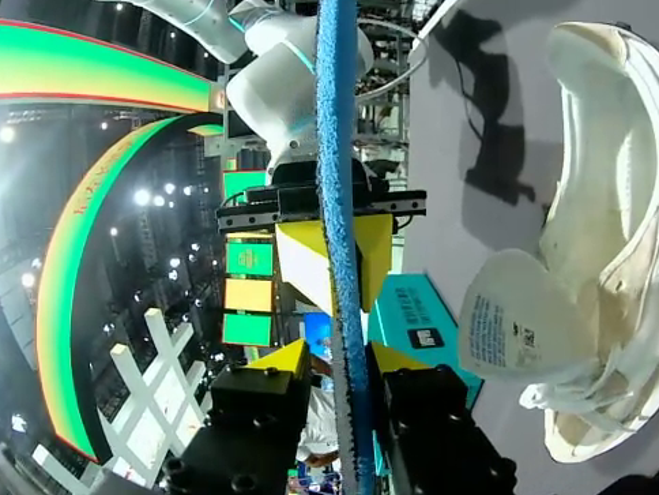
> Q: distance between the surface at (170, 128) and the surface at (260, 262) (meters)? Use a full sentence.
As the crow flies, the surface at (170, 128) to the surface at (260, 262) is 4.00m.
> Could you estimate how far the surface at (170, 128) is from the camera (meters)? Use a full sentence.
From the viewpoint of this photo, the surface at (170, 128) is 4.58m away.
> The surface at (430, 6) — depth (meters)? Use a full sentence.
The picture puts the surface at (430, 6) at a depth of 1.92m.
> I'm trying to figure out how much farther back the surface at (260, 262) is than the surface at (176, 323). Any idea (meters)? Use a full sentence.
The camera's distance to the surface at (260, 262) is greater than its distance to the surface at (176, 323) by 1.53m.
> What's the camera's distance to the surface at (158, 244) (meters)? Use a full sentence.
The distance from the camera to the surface at (158, 244) is 5.25m.
> From the camera's viewpoint, is the surface at (437, 135) closer in than the surface at (134, 321)? True or false?
true
